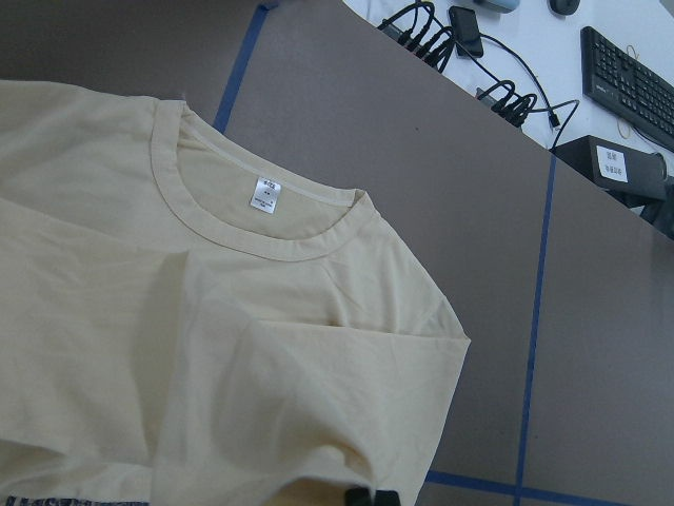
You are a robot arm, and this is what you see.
in the picture how much farther away pixel (666, 101) is than pixel (457, 462)
Answer:
Relative to pixel (457, 462), pixel (666, 101) is further back by 22.5 inches.
How long would a straight line from pixel (457, 462) to pixel (645, 357) be?
Answer:
From pixel (457, 462) to pixel (645, 357) it is 14.9 inches.
How far off is pixel (560, 134) from whoever took this picture?
Answer:
The photo places pixel (560, 134) at a depth of 31.6 inches.
What distance is pixel (136, 473) from the camera at?
Answer:
The camera's distance to pixel (136, 473) comes out to 12.2 inches.
